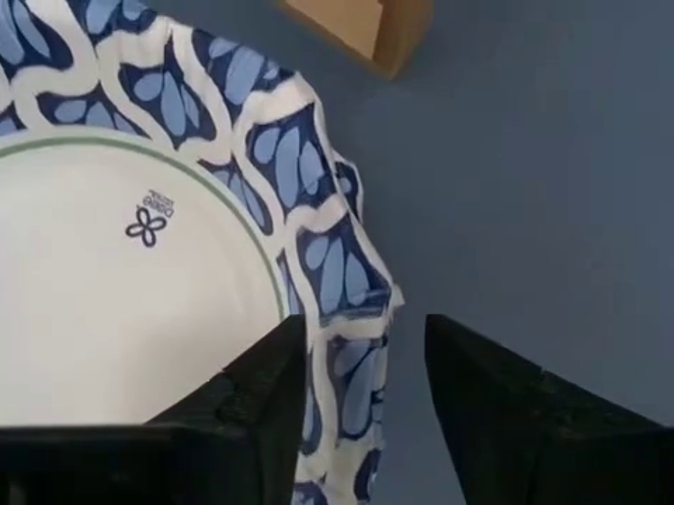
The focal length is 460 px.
<question>What depth would a depth sensor at the camera report for pixel column 207, row 160?</question>
<answer>13.4 cm</answer>
<question>Depth check: is pixel column 132, row 192 in front of pixel column 549, row 24 from the camera's point of view?</question>
<answer>Yes</answer>
<question>how far away is pixel column 69, row 420 from pixel column 73, row 247</question>
<answer>5.5 cm</answer>
<question>Find the distance between pixel column 69, row 420 and the camera.</question>
<answer>13.9 cm</answer>
<question>Pixel column 229, row 121 and pixel column 73, row 247: which of them is farther from the lens?</question>
<answer>Pixel column 73, row 247</answer>
<question>Give the depth of pixel column 584, row 152 relative to the camera.</question>
<answer>17.7 cm</answer>
<question>What's the straight distance from pixel column 229, row 121 over to pixel column 584, row 152?</question>
<answer>13.7 cm</answer>
